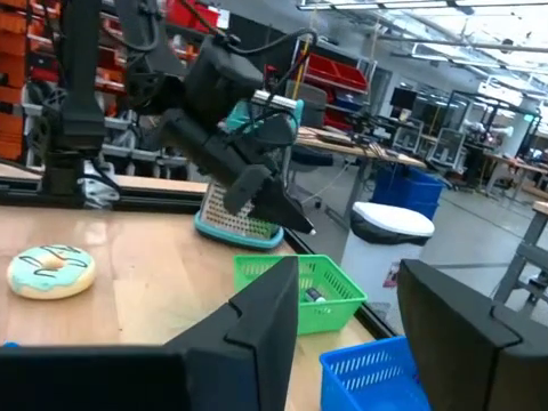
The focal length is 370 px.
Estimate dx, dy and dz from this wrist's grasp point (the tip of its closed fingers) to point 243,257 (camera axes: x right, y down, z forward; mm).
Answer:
(-60, 49, 380)

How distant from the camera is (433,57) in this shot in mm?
4906

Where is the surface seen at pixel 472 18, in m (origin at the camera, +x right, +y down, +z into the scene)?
(2.570, -2.429, 4.527)

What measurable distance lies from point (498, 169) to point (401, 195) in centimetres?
288.3

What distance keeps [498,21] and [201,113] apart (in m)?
5.377

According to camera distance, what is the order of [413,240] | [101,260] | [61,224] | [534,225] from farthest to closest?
[534,225] > [413,240] > [61,224] > [101,260]

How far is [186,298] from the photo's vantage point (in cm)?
47.4

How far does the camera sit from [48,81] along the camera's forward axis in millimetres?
1914

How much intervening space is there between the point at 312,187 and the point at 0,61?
2.528 meters

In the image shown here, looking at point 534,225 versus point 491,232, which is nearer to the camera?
point 534,225

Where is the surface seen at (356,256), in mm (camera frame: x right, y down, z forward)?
(422, 257, 1838)

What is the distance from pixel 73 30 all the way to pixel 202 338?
1.966 ft

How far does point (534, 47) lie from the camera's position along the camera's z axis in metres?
4.152

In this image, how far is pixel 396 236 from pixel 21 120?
2191mm

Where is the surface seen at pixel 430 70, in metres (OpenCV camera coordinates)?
(2.240, -1.932, 5.050)

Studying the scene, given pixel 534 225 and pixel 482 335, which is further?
pixel 534 225

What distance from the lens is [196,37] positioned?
204.0 cm

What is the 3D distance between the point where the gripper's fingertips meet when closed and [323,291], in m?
0.436

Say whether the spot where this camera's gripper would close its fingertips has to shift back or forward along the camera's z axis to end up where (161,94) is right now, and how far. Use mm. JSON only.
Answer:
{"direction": "forward", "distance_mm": 316}

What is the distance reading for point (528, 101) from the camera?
455.6 centimetres

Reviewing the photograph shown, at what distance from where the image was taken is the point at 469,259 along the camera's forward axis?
3154mm

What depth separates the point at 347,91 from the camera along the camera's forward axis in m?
4.680

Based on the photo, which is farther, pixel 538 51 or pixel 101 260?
pixel 538 51

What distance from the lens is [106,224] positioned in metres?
0.602

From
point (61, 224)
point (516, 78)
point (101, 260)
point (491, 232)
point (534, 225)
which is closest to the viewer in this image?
point (101, 260)

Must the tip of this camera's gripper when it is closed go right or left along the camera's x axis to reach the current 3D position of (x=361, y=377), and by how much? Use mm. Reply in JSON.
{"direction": "right", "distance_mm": 70}

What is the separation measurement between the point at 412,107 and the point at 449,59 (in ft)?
2.608
